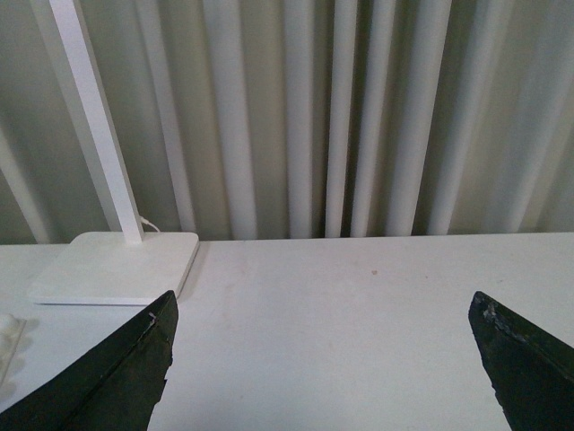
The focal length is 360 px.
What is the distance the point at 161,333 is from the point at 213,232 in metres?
0.618

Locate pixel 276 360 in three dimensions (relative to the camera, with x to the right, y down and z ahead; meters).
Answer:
(-0.012, 0.160, 0.406)

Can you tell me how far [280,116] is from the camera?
57.2 centimetres

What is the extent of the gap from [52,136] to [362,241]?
55.9 centimetres

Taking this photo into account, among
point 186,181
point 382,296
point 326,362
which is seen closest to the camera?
point 326,362

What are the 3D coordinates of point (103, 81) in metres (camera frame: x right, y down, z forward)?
(-0.283, -0.213, 0.545)

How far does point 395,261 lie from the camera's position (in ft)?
1.888

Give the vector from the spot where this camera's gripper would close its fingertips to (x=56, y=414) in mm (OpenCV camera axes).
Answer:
(-46, 10, -42)

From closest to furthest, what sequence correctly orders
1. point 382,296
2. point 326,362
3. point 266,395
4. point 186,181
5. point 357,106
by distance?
point 266,395 < point 326,362 < point 382,296 < point 357,106 < point 186,181

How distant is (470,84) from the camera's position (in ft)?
1.691

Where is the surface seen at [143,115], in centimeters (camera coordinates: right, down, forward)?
(-23.4, -17.0, 57.7)

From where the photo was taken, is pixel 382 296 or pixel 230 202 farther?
pixel 230 202

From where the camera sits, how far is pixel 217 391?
1.222 feet

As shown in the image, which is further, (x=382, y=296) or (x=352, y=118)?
(x=352, y=118)

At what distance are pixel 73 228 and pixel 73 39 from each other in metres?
0.399

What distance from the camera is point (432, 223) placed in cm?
64.4

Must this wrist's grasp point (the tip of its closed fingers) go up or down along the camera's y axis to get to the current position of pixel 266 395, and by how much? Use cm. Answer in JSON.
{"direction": "down", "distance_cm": 15.9}

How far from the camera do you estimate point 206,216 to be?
67.6 cm

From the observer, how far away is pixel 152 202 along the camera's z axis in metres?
0.657

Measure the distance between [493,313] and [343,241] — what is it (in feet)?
1.804

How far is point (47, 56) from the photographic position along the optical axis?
1.737 ft

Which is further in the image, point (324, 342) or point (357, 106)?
point (357, 106)

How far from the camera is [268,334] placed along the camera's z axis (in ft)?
1.448

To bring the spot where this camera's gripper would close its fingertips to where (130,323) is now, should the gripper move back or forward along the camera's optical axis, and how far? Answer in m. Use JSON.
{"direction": "back", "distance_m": 0.018}

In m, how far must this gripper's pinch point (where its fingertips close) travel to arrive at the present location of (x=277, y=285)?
0.433

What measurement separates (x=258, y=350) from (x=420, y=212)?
0.401 m

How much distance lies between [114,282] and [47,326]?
94mm
